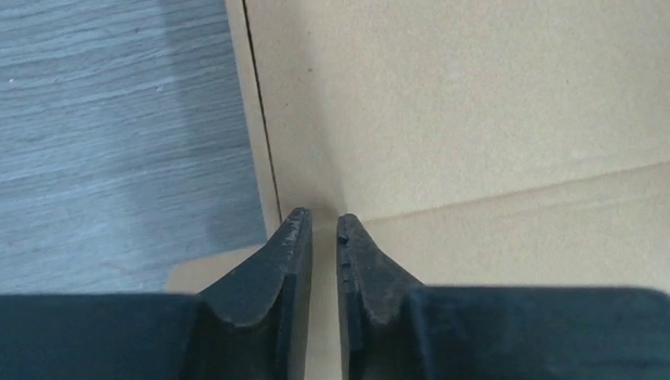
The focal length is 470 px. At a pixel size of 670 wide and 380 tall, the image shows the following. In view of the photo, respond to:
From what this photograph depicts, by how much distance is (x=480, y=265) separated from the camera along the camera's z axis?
0.171m

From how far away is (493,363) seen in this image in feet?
0.103

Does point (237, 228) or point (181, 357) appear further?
point (237, 228)

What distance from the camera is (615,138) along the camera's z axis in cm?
17.2

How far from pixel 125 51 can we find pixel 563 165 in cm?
17.9

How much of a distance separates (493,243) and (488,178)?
24mm

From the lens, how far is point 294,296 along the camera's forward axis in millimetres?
95

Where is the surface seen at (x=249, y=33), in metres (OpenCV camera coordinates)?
(-0.028, -0.050, 0.147)

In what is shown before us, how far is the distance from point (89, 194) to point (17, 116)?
4.2 cm

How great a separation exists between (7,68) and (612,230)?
0.807 feet

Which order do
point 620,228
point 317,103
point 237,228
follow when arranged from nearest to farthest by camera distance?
point 317,103
point 620,228
point 237,228

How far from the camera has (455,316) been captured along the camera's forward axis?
0.109 ft

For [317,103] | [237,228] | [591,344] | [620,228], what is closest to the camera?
[591,344]

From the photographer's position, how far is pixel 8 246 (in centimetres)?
19.7

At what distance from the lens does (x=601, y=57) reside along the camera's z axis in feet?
0.543

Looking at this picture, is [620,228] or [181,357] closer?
[181,357]

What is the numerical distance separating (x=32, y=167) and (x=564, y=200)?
0.213 m

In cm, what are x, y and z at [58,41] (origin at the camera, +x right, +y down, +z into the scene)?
(-11.3, -6.1, 18.6)

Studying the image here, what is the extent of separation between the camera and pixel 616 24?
0.164m

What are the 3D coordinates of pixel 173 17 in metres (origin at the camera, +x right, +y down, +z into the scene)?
(-0.068, -0.073, 0.192)

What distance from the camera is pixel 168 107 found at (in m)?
0.198

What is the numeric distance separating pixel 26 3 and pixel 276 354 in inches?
7.51

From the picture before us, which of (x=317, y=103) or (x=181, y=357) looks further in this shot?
(x=317, y=103)
